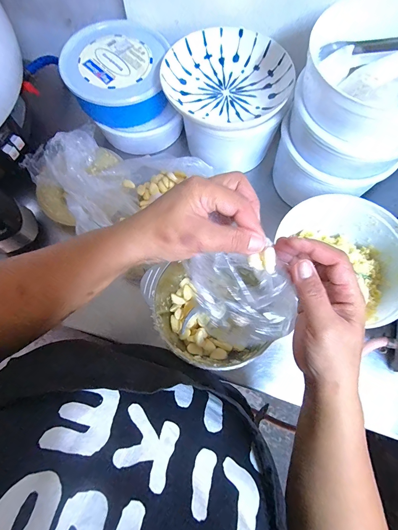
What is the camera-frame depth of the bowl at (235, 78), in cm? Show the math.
Edge pixels: (159, 75), (295, 75)
True size parallel to the image plane ≈ 24.0 cm
Size in pixels = 295 - 159 = 136 px
Focal length ≈ 280 px
Distance from the camera = focal length * true size / size in pixels = 280 * 24.0 / 136 = 49.4 cm
